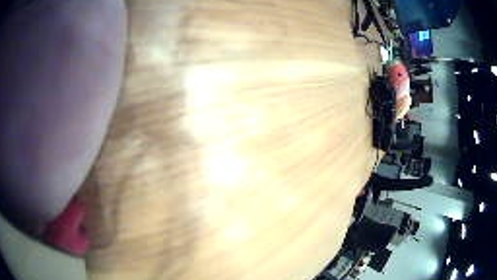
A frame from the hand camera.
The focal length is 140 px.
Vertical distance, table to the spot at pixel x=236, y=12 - 0 centimeters
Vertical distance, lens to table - 6 centimeters
